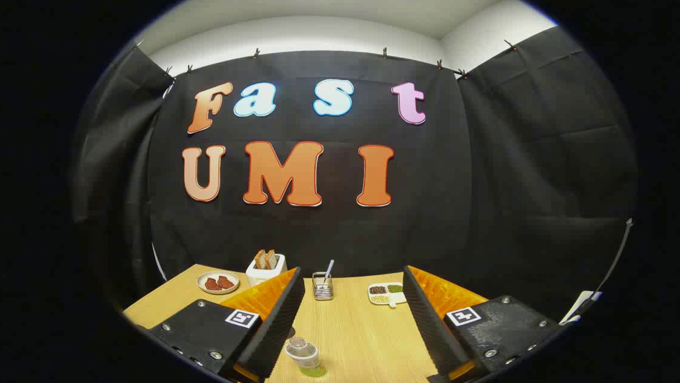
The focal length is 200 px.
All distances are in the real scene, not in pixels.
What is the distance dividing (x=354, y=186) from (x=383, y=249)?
1.091 feet

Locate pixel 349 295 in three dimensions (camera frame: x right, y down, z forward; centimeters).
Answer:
(2.8, 43.8, 63.0)

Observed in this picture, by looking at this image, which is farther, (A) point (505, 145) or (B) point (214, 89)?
(B) point (214, 89)

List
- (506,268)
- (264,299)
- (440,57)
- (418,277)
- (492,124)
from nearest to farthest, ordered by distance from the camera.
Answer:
(264,299)
(418,277)
(506,268)
(492,124)
(440,57)

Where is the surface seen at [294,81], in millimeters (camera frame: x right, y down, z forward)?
(-236, -613, 810)

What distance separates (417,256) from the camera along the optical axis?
0.794m

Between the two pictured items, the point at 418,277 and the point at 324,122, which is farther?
the point at 324,122

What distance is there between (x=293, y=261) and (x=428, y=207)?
0.645 meters

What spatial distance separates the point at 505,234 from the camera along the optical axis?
2.065ft

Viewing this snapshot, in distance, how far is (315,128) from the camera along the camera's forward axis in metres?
0.803

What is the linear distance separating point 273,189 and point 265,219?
5.95 inches

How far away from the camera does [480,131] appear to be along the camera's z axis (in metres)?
0.782

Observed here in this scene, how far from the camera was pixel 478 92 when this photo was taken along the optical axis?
74.6 cm

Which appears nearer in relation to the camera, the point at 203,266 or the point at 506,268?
the point at 506,268

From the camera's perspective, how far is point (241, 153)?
79.7 cm

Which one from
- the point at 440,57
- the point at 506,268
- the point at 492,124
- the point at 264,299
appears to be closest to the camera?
the point at 264,299

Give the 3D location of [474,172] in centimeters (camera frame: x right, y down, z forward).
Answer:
(68.0, -11.2, 83.4)

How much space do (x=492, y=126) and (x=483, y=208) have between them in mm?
468

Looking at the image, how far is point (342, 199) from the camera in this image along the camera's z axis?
31.24 inches

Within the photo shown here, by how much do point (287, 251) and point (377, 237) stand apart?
1.271 feet

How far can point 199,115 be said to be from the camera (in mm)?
805

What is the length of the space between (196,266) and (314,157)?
2.973 ft

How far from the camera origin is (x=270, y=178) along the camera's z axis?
2.589 ft
